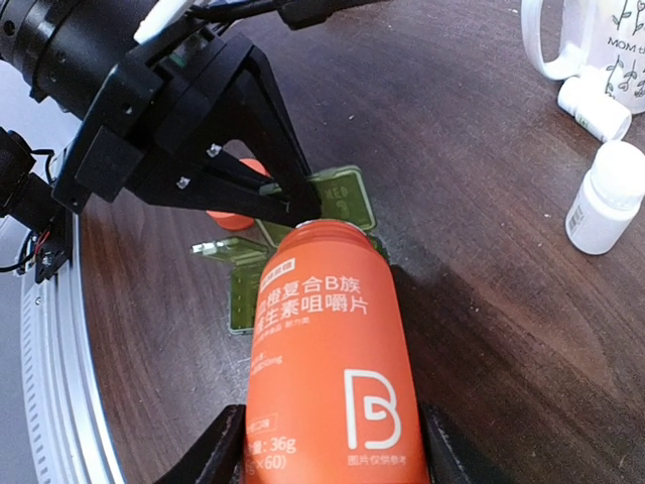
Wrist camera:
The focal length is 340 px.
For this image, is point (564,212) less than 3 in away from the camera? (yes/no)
no
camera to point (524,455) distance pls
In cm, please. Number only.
11.7
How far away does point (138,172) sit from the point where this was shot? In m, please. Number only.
0.114
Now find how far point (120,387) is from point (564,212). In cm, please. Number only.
31.6
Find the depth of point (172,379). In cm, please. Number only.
19.3
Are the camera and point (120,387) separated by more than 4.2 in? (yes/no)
yes
